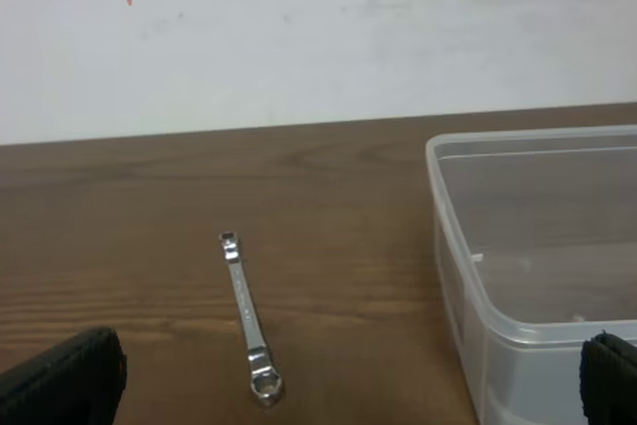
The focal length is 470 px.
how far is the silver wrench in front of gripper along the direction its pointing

about 7.1 in

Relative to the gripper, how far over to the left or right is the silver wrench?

left: 2.9 in

